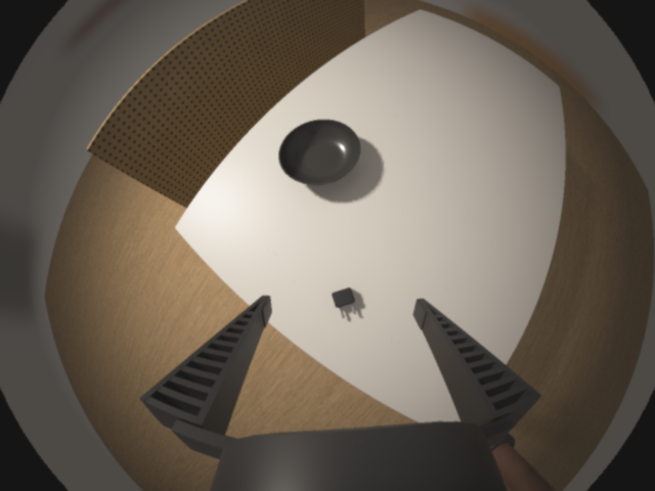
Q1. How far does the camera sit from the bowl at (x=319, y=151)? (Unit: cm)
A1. 40.0 centimeters.

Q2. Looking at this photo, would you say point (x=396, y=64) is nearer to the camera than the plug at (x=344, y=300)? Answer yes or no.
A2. No.

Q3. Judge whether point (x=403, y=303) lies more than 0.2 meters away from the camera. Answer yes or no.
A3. Yes.

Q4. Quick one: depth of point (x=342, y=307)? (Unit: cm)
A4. 34.2 centimeters.

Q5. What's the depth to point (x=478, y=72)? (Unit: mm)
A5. 417 millimeters.

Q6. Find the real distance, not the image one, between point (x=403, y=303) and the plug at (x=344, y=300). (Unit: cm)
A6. 9.7 centimeters.

